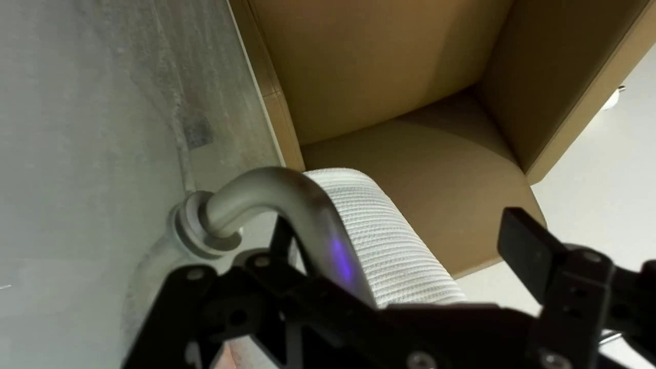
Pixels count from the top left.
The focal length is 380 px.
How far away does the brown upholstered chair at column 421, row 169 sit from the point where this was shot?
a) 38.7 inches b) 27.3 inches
a)
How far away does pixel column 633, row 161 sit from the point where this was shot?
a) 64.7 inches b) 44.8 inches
b)
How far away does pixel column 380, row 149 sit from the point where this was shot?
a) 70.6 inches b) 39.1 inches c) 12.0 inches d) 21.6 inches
b)
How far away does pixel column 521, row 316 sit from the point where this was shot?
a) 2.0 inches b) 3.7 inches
b)
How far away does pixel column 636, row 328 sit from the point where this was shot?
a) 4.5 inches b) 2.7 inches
a)
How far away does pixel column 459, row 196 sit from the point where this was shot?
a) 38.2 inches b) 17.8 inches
a)
